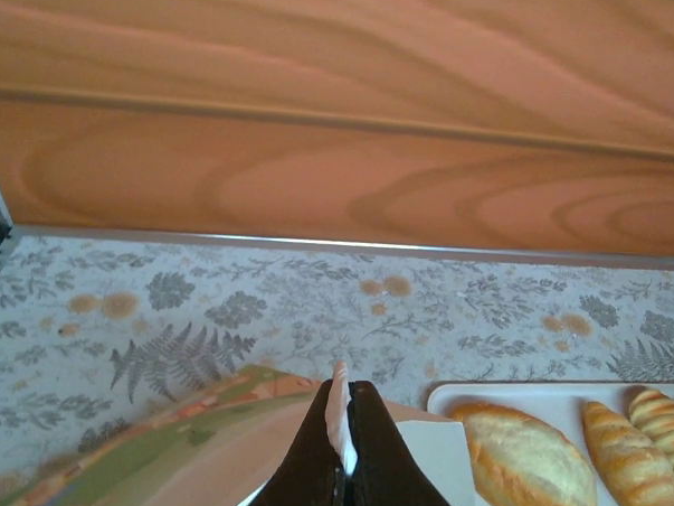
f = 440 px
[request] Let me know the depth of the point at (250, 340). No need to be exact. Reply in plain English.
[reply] I'd estimate 0.51 meters.
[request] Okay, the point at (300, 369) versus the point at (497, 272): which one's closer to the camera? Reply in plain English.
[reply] The point at (300, 369) is in front.
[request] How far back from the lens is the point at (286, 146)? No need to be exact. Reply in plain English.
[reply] Looks like 0.57 meters.
